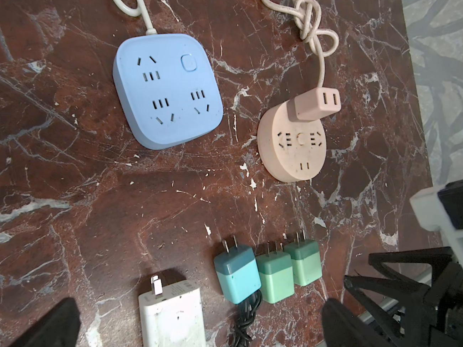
1. If the blue square power strip at (166, 89) and the pink adapter at (313, 105) swapped places, on which side of the pink adapter at (313, 105) would the blue square power strip at (166, 89) then be in the image, right or left?
Right.
2. To bring the blue square power strip at (166, 89) toward the round pink power strip at (293, 149), should the gripper drag it leftward in the image?
No.
3. From the camera's view, is the claim 'the white charger at (172, 330) is not left of the round pink power strip at (293, 149)' mistaken?
Yes.
